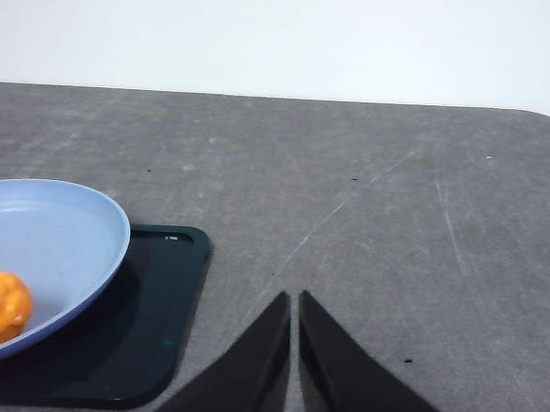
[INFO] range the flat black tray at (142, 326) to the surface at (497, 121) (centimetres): 62.4
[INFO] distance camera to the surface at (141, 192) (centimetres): 42.7
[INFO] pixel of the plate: (47, 250)
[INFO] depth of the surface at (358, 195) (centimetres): 44.2
